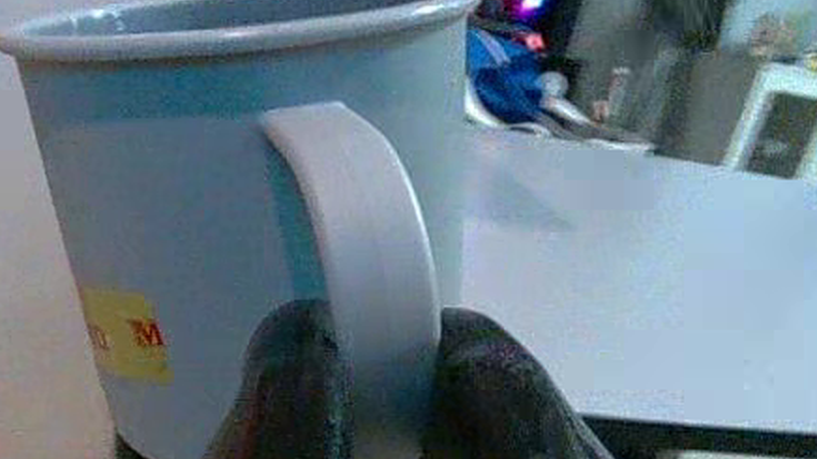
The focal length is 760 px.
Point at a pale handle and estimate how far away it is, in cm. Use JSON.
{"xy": [364, 210], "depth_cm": 8.5}
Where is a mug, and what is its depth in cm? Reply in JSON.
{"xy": [252, 150], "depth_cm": 10.1}
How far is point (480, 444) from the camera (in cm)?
6.9
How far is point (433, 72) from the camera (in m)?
0.114
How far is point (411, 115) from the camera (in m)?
0.112
